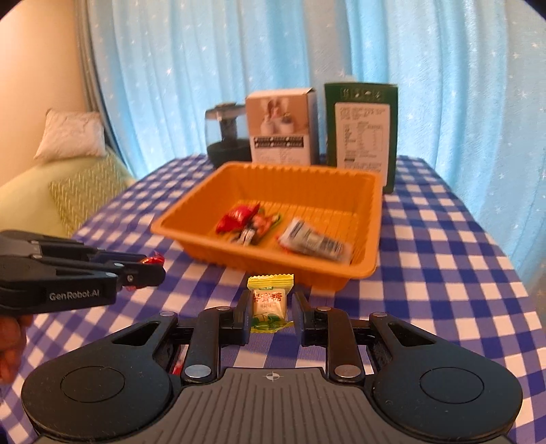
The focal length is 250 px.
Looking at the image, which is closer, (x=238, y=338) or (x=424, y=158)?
(x=238, y=338)

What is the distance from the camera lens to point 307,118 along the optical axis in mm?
465

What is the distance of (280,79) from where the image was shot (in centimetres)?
72.6

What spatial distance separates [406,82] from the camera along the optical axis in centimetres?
51.3

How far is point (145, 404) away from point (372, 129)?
0.44 metres

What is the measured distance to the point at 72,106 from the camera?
3.545ft

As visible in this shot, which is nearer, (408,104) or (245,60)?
(408,104)

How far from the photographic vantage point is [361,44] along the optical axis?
1.828 feet

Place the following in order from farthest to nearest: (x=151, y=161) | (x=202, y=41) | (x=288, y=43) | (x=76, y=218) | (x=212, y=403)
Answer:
(x=151, y=161) > (x=76, y=218) > (x=202, y=41) > (x=288, y=43) > (x=212, y=403)

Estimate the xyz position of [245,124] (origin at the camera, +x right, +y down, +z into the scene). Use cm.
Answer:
(-6.6, -27.3, 58.4)

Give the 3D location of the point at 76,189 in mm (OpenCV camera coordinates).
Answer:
(-950, -227, 955)

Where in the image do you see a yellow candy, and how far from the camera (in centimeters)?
(269, 302), 13.3 centimeters

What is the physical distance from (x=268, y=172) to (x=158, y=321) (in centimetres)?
36.1

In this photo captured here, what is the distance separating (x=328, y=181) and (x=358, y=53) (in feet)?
1.71

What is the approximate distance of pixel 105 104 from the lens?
42.92 inches

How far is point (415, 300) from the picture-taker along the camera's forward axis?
0.801 feet

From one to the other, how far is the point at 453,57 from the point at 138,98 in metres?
1.32

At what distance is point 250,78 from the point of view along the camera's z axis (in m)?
0.72
